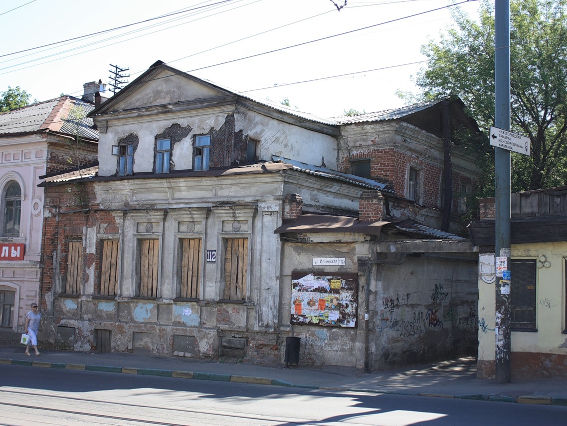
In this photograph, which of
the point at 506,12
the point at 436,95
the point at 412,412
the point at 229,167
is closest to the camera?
the point at 412,412

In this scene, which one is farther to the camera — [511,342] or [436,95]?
[436,95]

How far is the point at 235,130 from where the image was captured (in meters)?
19.0

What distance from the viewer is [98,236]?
823 inches

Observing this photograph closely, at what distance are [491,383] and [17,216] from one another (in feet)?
56.9

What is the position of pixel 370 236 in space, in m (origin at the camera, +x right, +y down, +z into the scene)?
(2.09, 0.57, 16.01)

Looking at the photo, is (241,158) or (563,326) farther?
(241,158)

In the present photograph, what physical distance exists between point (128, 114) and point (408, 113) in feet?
29.9

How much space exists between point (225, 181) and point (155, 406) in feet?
28.2

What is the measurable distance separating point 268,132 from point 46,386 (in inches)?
396

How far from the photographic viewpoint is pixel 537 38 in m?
21.6

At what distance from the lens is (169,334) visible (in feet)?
62.6

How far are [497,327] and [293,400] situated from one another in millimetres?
4448

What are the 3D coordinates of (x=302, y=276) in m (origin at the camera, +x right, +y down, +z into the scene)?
(0.49, 1.64, 17.03)

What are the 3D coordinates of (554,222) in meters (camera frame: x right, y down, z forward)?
(5.38, 0.20, 13.19)

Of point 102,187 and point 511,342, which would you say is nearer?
point 511,342

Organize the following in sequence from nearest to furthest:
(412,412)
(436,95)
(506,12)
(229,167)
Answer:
1. (412,412)
2. (506,12)
3. (229,167)
4. (436,95)

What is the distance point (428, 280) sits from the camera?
18.6m

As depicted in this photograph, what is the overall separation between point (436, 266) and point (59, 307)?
1210cm

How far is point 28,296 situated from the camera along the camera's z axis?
22.8 meters

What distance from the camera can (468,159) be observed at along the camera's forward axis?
2539cm

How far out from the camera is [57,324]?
21.5m

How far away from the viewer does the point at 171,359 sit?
1865 cm
